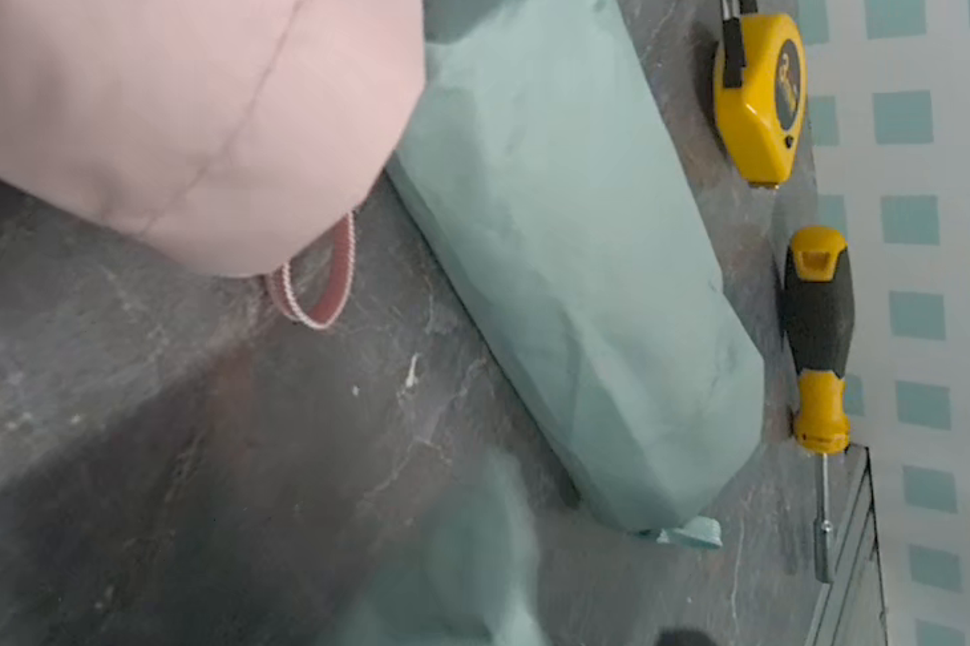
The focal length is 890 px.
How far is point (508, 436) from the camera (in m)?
0.239
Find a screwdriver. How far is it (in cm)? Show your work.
Pixel: (816, 294)
Endpoints: (817, 225), (817, 573)
Size in the image = 573 - 225 = 348 px
True size ≈ 18.1 cm
Distance = focal length × true size / size in the image = 890 × 18.1 / 348 = 46.3 cm
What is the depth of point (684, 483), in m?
0.241
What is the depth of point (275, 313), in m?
0.171
